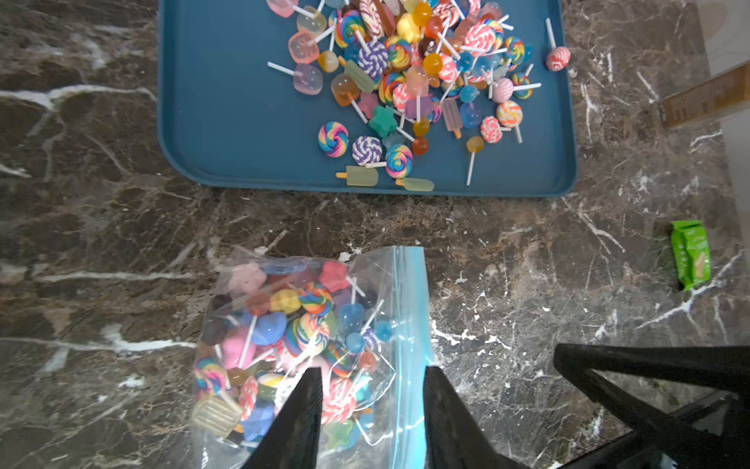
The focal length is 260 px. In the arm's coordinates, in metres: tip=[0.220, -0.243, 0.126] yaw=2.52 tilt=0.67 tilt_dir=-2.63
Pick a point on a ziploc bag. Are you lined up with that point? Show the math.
Ziploc bag: pixel (308, 337)
Where the gripper would land if lowered straight down: (327, 329)
Offset right in the picture ~ -0.014 m
Offset up in the picture ~ -0.004 m
Picture right, in the arm's axes = (cos(yaw), sin(yaw)) = (cos(2.52), sin(2.52)) = (-0.813, 0.582)
Picture up, in the arm's axes = (-sin(yaw), cos(yaw)) = (-0.582, -0.813)
Move = offset right * picture right + offset up * picture up = -0.014 * (-0.813, 0.582) + (-0.004) * (-0.582, -0.813) = (0.014, -0.005) m
Goal = tip + move = (0.220, -0.243) + (0.014, -0.005) = (0.234, -0.248) m
Length of the move = sqrt(0.014**2 + (-0.005)**2) = 0.015 m
Lined up (within 0.02 m)? 0.015 < 0.02, so yes
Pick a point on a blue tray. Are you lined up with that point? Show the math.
Blue tray: pixel (223, 121)
Where the gripper would land if lowered straight down: (327, 329)
Offset right in the picture ~ -0.077 m
Offset up in the picture ~ 0.138 m
Picture right, in the arm's axes = (cos(yaw), sin(yaw)) = (cos(2.52), sin(2.52)) = (-0.813, 0.582)
Picture up, in the arm's axes = (-sin(yaw), cos(yaw)) = (-0.582, -0.813)
Move = offset right * picture right + offset up * picture up = -0.077 * (-0.813, 0.582) + 0.138 * (-0.582, -0.813) = (-0.018, -0.157) m
Goal = tip + move = (0.220, -0.243) + (-0.018, -0.157) = (0.202, -0.400) m
Length of the move = sqrt((-0.018)**2 + (-0.157)**2) = 0.158 m
Lined up (within 0.02 m)? 0.158 >= 0.02, so no
